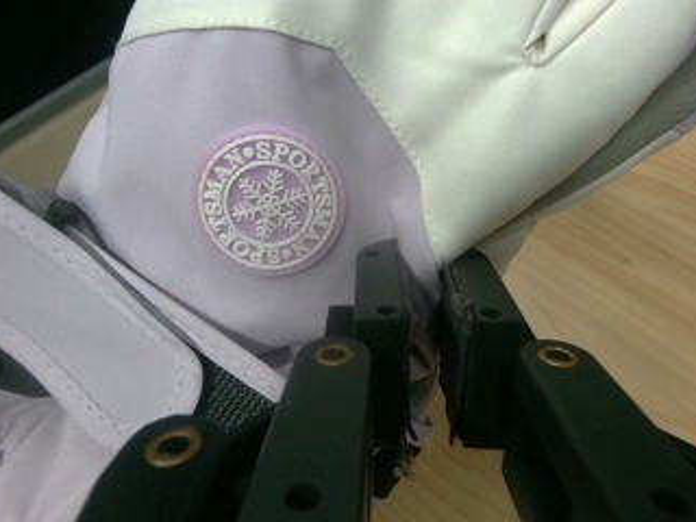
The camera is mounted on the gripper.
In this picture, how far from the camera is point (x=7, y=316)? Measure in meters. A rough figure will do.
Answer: 0.11 meters
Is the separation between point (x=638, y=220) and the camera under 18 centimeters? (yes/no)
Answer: no
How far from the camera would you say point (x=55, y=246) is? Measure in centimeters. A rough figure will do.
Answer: 11 centimeters
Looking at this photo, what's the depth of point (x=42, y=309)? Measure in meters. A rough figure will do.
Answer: 0.11 meters
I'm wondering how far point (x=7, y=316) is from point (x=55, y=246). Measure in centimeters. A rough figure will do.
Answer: 2 centimeters
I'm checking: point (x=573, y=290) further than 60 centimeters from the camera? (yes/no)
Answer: no
